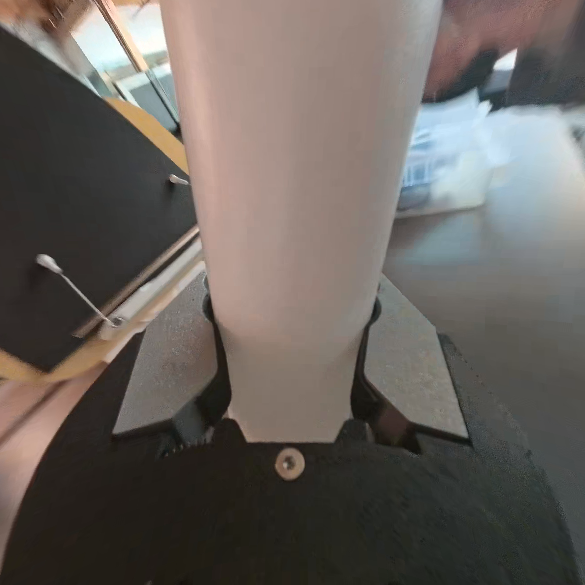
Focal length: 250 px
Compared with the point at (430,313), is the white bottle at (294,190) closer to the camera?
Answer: yes
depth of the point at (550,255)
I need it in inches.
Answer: Estimated at 9.3 inches.
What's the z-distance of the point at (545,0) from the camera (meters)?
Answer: Roughly 0.123 meters from the viewpoint.
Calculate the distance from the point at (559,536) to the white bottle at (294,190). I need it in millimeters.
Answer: Approximately 84 millimeters.
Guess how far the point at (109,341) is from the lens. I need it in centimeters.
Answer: It's about 24.9 centimeters away.
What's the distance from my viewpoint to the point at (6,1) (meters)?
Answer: I'd say 3.890 meters.
